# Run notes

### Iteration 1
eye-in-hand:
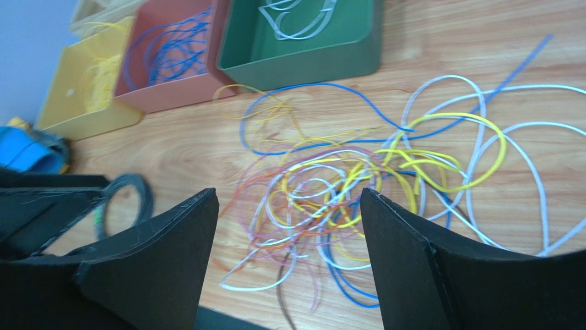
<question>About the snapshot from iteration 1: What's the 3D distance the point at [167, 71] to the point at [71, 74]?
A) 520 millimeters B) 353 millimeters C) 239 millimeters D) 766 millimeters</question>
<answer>C</answer>
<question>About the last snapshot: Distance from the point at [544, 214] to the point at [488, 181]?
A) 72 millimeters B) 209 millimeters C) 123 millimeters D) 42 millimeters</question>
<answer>D</answer>

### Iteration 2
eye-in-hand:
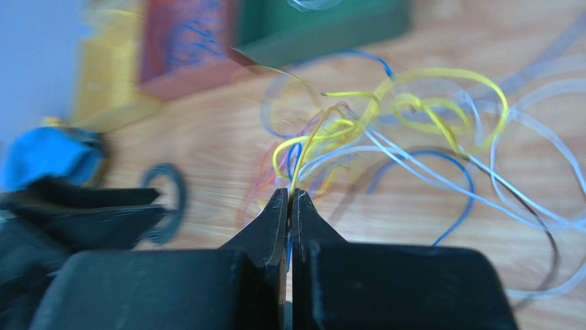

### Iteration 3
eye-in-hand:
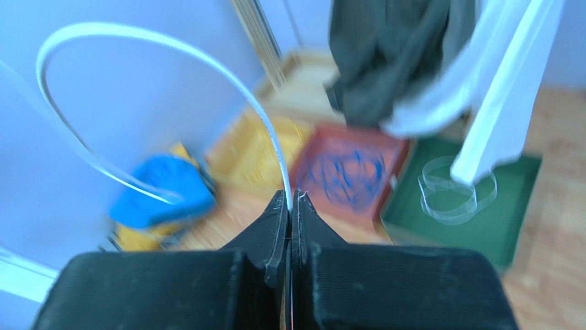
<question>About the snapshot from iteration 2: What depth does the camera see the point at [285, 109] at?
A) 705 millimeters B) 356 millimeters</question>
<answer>B</answer>

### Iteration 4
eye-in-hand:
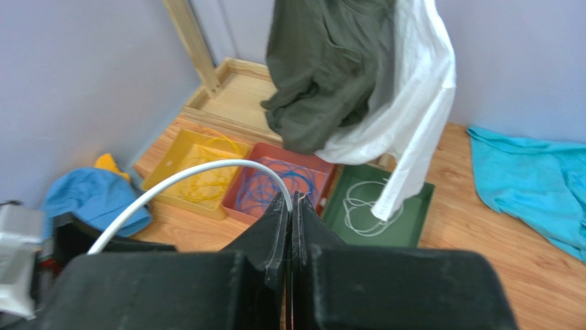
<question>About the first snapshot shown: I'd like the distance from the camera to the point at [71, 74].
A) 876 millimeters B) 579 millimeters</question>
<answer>B</answer>

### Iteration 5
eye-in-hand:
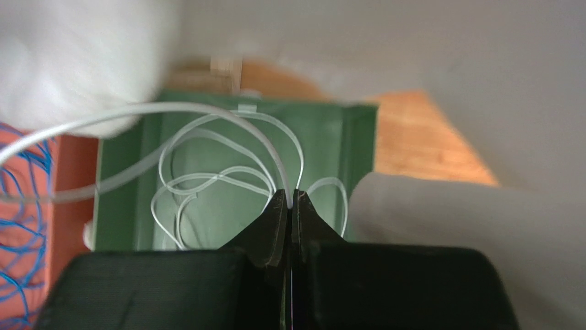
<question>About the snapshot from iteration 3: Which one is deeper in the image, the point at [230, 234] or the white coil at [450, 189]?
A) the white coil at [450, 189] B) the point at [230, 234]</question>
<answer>B</answer>
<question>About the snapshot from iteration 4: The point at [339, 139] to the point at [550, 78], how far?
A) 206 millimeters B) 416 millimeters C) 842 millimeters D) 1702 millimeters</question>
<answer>B</answer>

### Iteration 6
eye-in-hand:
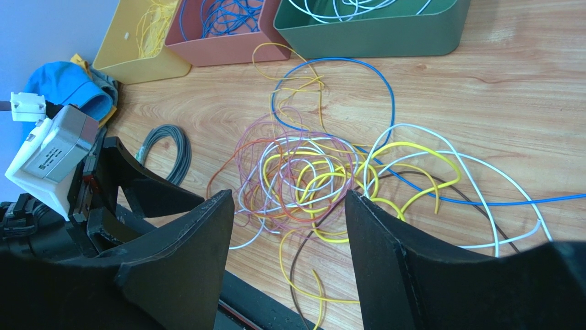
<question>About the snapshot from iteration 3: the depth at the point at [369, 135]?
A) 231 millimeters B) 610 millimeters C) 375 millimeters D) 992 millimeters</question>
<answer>B</answer>
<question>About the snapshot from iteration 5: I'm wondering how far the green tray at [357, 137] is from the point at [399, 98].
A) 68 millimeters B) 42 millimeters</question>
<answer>A</answer>
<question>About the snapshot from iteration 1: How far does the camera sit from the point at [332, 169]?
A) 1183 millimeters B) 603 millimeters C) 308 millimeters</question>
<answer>C</answer>
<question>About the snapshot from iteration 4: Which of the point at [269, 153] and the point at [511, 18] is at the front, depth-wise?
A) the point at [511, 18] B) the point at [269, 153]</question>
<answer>A</answer>
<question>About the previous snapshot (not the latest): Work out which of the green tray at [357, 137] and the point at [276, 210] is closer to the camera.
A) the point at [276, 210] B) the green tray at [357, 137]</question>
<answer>A</answer>
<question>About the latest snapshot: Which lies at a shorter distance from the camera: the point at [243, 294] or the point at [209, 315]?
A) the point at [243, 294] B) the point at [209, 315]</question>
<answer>B</answer>
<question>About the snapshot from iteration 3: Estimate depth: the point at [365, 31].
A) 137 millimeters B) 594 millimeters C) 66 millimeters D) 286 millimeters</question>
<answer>B</answer>
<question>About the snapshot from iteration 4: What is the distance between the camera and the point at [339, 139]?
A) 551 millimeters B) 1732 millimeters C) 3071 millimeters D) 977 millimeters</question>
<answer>A</answer>
